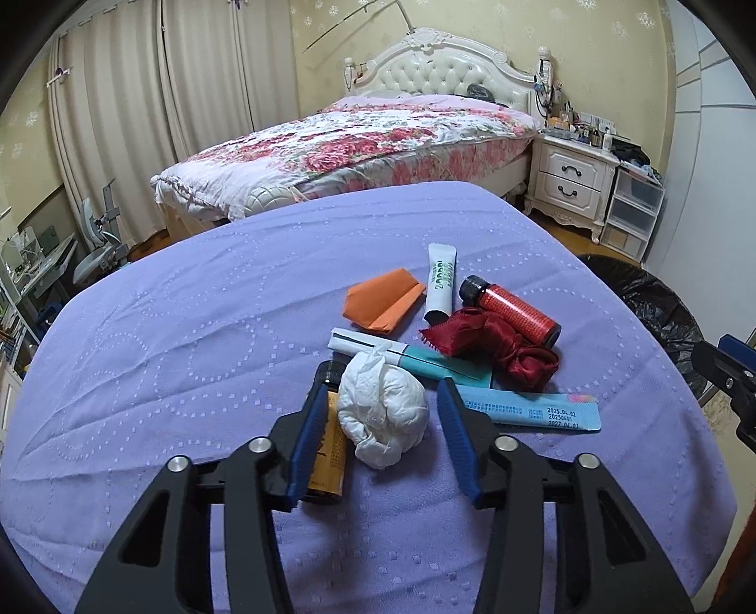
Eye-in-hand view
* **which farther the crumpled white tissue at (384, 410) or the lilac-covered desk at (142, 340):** The lilac-covered desk.
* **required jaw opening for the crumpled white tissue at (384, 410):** 1.5 inches.
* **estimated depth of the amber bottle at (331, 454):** 4.3 inches.
